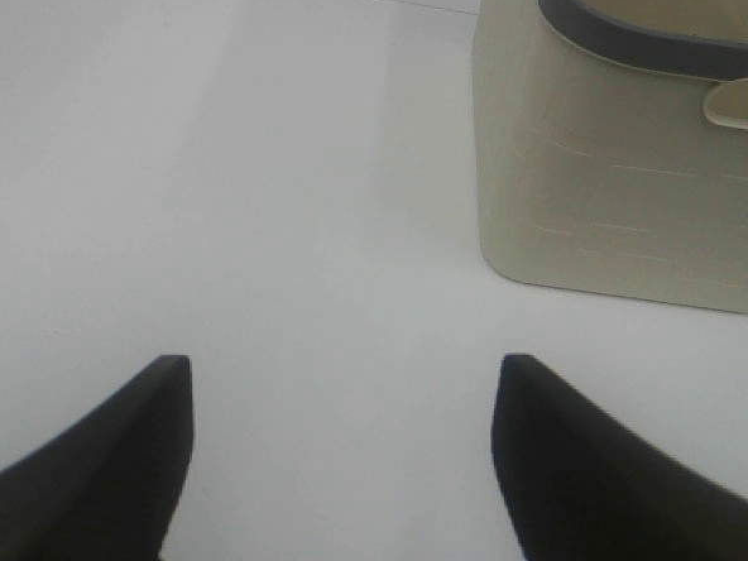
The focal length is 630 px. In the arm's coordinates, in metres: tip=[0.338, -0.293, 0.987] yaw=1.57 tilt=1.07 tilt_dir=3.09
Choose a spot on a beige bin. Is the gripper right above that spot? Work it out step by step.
Beige bin: at (609, 169)
Going straight down, the gripper lands: below the picture
Error right in the picture ≈ 0.166 m
Error up in the picture ≈ 0.202 m
Picture right, in the arm's axes = (cos(yaw), sin(yaw)) = (cos(1.57), sin(1.57)) = (0.001, 1.000)
Picture up, in the arm's axes = (-sin(yaw), cos(yaw)) = (-1.000, 0.001)
Move = error right * picture right + error up * picture up = 0.166 * (0.001, 1.000) + 0.202 * (-1.000, 0.001) = (-0.202, 0.166) m
New position = tip + move = (0.338, -0.293) + (-0.202, 0.166) = (0.136, -0.127) m
Distance to move = sqrt((-0.202)^2 + 0.166^2) = 0.261 m
Lined up (within 0.02 m)? 0.261 >= 0.02, so no
